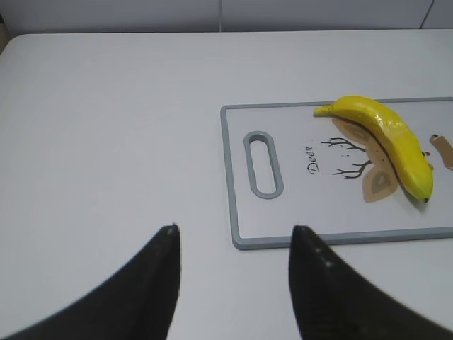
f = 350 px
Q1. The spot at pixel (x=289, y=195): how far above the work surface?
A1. Its height is 0.0 cm.

